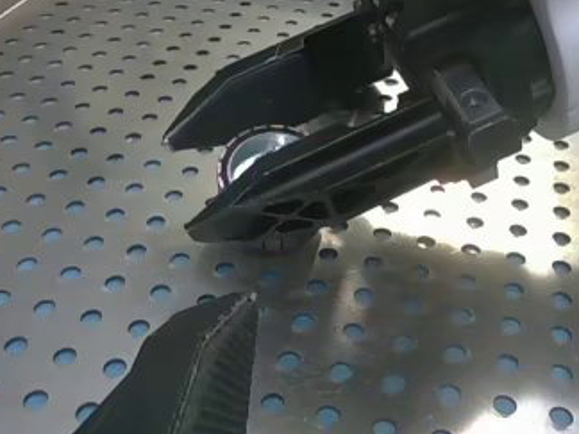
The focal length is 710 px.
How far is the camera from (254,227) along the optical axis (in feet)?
0.678

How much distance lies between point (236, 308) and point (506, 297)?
0.138 m

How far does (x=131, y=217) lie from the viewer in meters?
0.245

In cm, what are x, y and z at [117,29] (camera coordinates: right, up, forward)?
(-8.3, 9.1, 35.6)

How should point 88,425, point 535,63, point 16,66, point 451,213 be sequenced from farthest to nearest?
point 16,66 → point 451,213 → point 535,63 → point 88,425

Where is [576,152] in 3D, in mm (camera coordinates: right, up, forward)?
(115, 26, 273)

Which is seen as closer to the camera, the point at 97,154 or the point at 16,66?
the point at 97,154

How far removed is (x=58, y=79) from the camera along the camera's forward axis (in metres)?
0.319

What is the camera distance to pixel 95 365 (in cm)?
19.6

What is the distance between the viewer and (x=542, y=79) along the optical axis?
18.4cm

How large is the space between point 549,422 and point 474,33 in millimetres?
104

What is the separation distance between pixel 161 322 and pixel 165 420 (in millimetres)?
140

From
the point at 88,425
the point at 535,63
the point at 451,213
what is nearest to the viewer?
the point at 88,425

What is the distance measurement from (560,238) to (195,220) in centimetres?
12.4

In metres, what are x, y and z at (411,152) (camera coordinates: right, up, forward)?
(0.033, 0.017, 0.188)

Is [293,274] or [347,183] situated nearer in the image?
[347,183]

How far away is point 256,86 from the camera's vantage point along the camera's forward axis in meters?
0.223

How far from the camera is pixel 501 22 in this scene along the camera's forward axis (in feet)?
0.589

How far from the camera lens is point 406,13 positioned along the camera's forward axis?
0.190 meters

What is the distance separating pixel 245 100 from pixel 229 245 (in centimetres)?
4.7

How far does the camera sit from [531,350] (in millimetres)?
196

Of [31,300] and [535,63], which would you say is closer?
[535,63]

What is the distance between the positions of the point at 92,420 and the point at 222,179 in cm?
14.7
